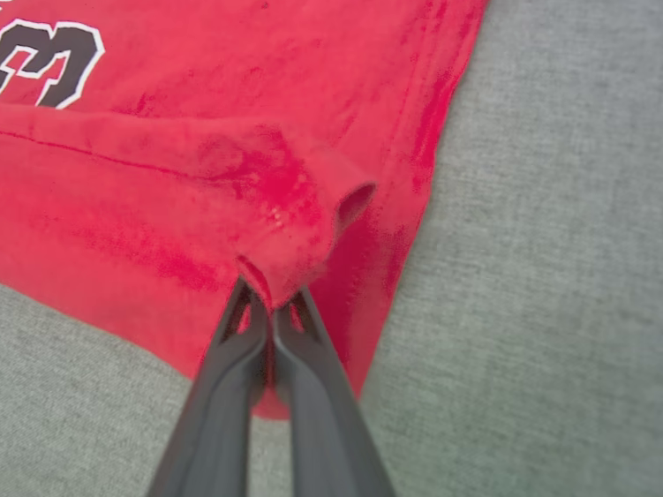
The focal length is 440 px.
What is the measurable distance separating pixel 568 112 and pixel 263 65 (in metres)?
0.10

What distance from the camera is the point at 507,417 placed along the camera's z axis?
0.12 metres

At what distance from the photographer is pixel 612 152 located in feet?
0.46

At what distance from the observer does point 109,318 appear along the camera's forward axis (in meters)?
0.14

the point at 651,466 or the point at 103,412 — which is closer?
the point at 651,466

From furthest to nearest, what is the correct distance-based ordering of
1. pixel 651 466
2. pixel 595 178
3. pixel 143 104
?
1. pixel 143 104
2. pixel 595 178
3. pixel 651 466

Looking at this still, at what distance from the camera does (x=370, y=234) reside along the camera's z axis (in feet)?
0.45

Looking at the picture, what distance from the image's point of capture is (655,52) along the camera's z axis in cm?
14.8

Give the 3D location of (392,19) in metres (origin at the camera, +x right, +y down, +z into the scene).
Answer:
(0.021, -0.083, 0.161)

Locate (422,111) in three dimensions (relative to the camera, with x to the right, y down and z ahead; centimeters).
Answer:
(2.9, -4.5, 14.7)

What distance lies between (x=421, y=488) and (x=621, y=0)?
0.550 ft

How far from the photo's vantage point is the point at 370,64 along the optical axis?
15.5 cm

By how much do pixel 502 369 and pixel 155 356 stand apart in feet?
0.35

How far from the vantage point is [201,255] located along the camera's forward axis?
0.13 meters

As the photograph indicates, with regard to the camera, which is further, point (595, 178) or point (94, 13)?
point (94, 13)

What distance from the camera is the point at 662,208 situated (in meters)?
0.13

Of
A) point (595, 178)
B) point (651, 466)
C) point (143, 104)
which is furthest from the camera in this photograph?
point (143, 104)

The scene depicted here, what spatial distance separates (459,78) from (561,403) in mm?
102

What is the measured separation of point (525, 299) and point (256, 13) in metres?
0.14

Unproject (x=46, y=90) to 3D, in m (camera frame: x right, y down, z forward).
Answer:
(-0.127, -0.071, 0.176)

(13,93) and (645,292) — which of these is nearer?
(645,292)

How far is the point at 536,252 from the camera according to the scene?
0.13 metres

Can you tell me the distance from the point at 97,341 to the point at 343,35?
0.470 feet
